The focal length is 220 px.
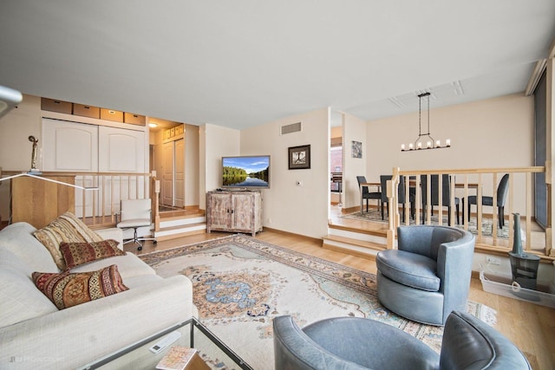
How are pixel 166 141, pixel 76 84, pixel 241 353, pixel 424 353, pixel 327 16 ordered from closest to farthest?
pixel 424 353
pixel 241 353
pixel 327 16
pixel 76 84
pixel 166 141

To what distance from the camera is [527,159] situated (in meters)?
4.38

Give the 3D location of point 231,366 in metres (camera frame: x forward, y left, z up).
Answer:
(1.04, 0.21, -0.84)

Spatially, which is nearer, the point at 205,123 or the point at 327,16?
the point at 327,16

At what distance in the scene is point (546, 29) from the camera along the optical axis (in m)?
2.03

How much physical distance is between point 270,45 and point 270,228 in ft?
12.3

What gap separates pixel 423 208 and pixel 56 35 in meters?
5.01

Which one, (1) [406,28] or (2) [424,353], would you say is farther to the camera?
(1) [406,28]

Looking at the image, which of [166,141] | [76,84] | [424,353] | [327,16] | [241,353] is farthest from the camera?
[166,141]

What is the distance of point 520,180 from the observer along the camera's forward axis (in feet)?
14.6

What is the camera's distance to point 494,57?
8.11ft

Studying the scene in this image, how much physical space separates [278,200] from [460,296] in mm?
3490

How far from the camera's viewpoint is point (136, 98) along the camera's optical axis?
3.56 metres

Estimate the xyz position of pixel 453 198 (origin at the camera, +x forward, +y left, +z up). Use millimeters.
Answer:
(3217, -2514, -199)

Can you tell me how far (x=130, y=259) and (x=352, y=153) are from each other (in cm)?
536

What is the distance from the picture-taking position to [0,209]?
3930mm

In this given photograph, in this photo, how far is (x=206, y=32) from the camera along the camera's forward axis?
6.66 feet

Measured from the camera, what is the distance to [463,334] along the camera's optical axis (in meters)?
0.84

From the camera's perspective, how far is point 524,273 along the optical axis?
2264 millimetres

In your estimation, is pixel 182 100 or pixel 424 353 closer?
pixel 424 353

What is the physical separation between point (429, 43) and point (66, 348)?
3.39 metres

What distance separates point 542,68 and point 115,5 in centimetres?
541

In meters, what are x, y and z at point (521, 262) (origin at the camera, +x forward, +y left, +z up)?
(2.26, -2.46, -0.78)
